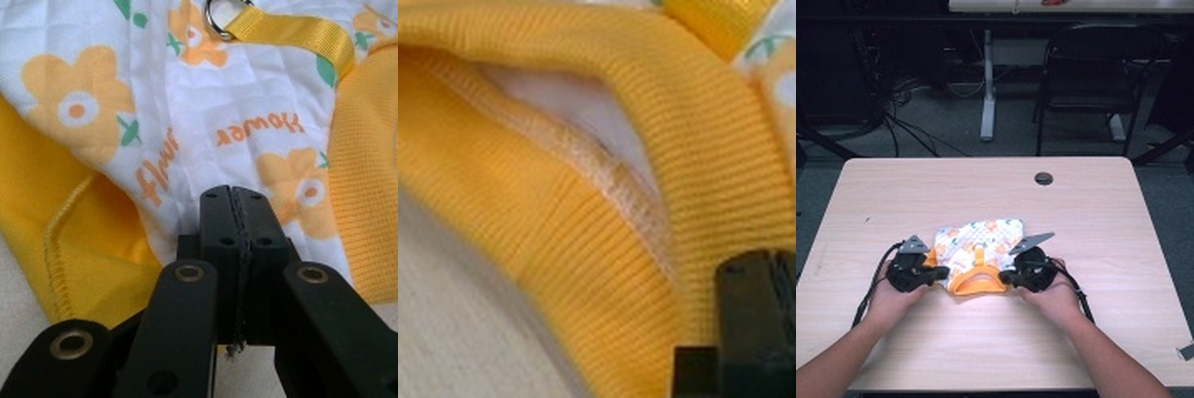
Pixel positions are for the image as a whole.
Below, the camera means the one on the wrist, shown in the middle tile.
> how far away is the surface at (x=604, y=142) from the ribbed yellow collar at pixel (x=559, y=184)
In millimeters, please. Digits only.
9
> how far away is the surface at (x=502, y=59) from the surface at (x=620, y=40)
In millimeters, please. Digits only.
18
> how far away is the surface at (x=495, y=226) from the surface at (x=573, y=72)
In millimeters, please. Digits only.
27
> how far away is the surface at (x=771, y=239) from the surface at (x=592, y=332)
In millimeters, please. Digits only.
29
